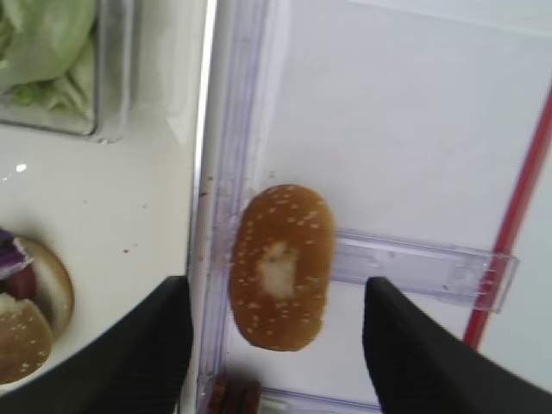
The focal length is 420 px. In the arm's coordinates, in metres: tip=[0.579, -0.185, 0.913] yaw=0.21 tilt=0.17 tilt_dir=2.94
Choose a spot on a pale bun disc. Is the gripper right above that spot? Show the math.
Pale bun disc: pixel (282, 254)
Where the gripper would land: (303, 212)
Error right in the picture ≈ -0.008 m
Error up in the picture ≈ -0.019 m
Picture right, in the arm's axes = (cos(yaw), sin(yaw)) = (cos(0.21), sin(0.21)) = (0.978, 0.208)
Picture up, in the arm's axes = (-sin(yaw), cos(yaw)) = (-0.208, 0.978)
Move = error right * picture right + error up * picture up = -0.008 * (0.978, 0.208) + (-0.019) * (-0.208, 0.978) = (-0.004, -0.020) m
New position = tip + move = (0.579, -0.185) + (-0.004, -0.020) = (0.575, -0.205) m
Length of the move = sqrt((-0.004)^2 + (-0.020)^2) = 0.02040 m
Lined up (within 0.02 m)? 0.02040 >= 0.02, so no
